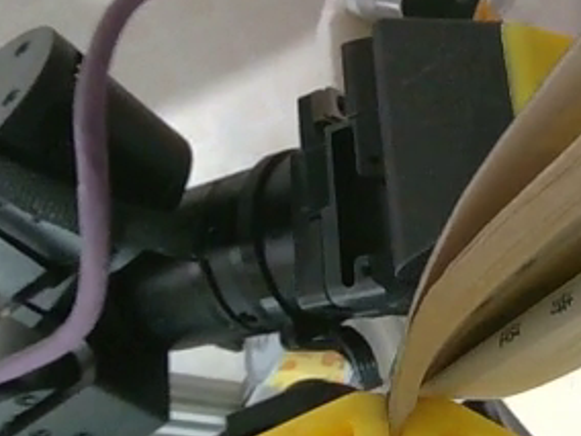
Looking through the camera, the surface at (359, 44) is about 0.193 m away.
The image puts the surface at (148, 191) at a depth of 0.252 m.
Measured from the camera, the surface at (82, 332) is 0.256 m away.
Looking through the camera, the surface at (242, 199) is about 0.252 m away.
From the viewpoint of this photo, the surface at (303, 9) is 0.590 m away.
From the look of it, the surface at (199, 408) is 0.724 m from the camera.
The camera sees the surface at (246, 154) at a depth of 0.652 m.
